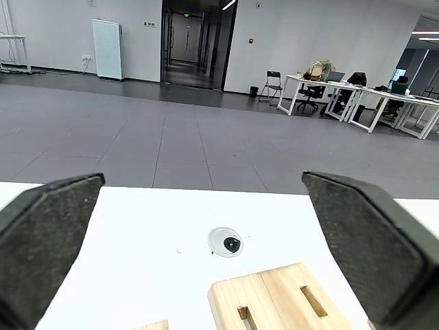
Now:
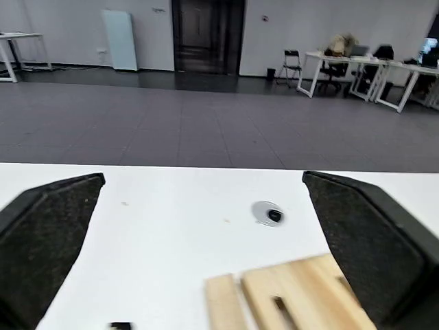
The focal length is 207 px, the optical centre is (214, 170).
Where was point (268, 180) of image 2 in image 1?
[233, 202]
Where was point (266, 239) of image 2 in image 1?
[222, 269]
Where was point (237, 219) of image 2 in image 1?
[194, 246]
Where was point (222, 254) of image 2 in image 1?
[171, 287]
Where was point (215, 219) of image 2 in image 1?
[169, 246]
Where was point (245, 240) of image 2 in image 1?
[199, 270]
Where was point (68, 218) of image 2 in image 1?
on the gripper
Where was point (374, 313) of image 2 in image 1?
on the gripper
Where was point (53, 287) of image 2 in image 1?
on the gripper
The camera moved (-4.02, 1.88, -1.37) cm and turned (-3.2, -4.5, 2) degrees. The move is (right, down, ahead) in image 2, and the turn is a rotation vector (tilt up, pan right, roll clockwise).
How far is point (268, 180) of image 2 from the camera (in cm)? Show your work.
Same point in image 1: (233, 202)
Lens distortion: small
Without the rotation = (233, 202) rotated by (3.2, 4.5, -2) degrees = (250, 190)
Shift in x = 250 - 268 = -18 px
Pixels from centre = 250 - 214 = 36 px
Depth = (focal length * move right - pixels from centre * move ahead) / shift = (207 * (-4.02) - 36 * (-1.37)) / (-18) = (-832.14 - (-49.32)) / (-18) = -782.82 / (-18) = 43.5 cm
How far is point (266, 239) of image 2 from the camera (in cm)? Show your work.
Same point in image 1: (222, 269)
Lens distortion: small
Without the rotation = (222, 269) rotated by (3.2, 4.5, -2) degrees = (241, 255)
Shift in x = 241 - 266 = -25 px
Pixels from centre = 241 - 214 = 27 px
Depth = (focal length * move right - pixels from centre * move ahead) / shift = (207 * (-4.02) - 27 * (-1.37)) / (-25) = (-832.14 - (-36.99)) / (-25) = -795.15 / (-25) = 31.8 cm
